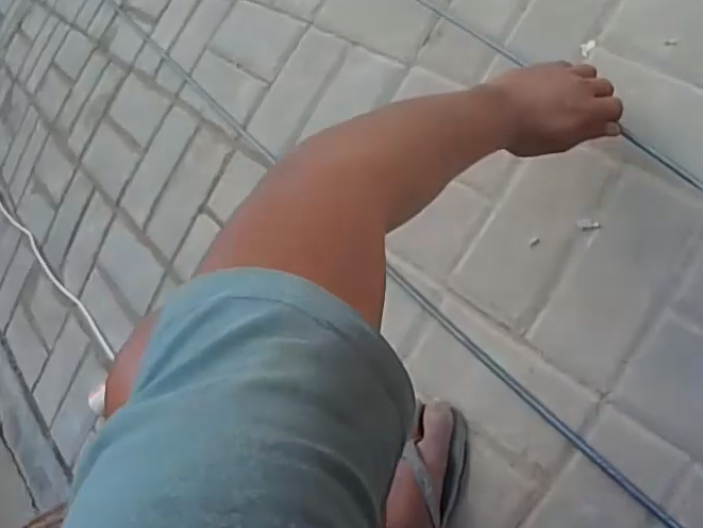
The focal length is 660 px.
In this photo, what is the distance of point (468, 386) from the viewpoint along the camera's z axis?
674mm

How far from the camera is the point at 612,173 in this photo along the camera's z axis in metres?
0.628

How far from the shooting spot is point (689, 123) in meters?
0.601

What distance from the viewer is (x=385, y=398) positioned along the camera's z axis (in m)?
0.241

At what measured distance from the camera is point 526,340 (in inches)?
25.63

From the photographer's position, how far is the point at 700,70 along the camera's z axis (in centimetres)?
59.6

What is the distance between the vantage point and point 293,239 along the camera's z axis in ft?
0.901

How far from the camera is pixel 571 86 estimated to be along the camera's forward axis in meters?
0.533

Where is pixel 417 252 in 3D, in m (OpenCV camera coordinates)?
(0.076, -0.013, 0.755)

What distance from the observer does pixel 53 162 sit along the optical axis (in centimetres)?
139.0
